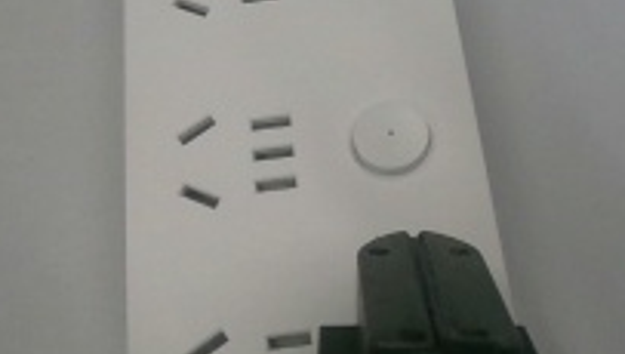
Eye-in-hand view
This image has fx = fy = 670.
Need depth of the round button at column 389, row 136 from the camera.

Roughly 0.126 m

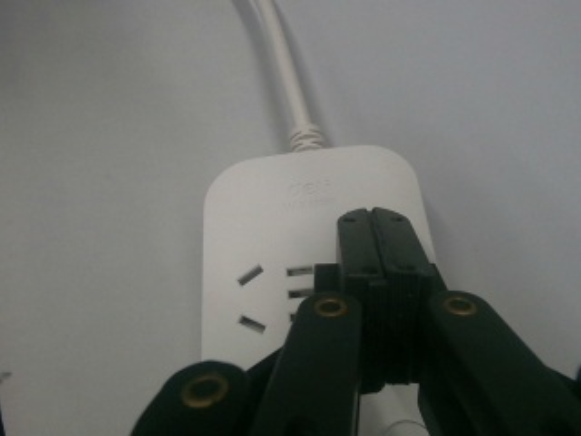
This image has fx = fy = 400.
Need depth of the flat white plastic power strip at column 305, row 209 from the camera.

Roughly 0.120 m

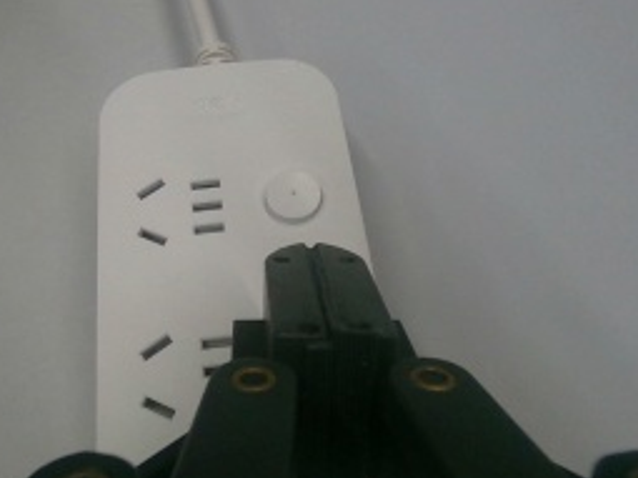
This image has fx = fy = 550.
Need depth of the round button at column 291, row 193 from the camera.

Roughly 0.140 m

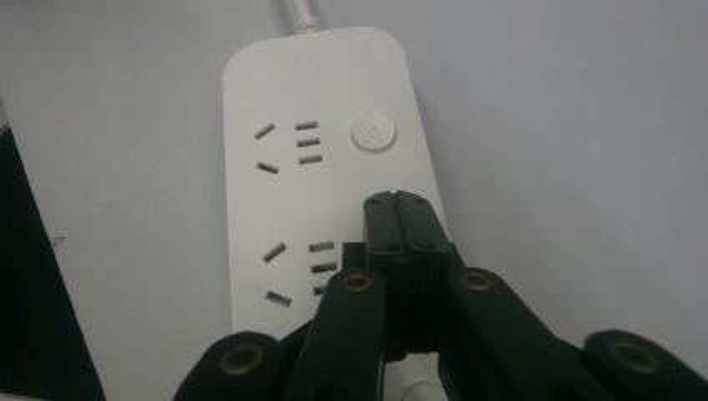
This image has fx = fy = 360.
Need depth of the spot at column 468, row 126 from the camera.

Roughly 0.157 m

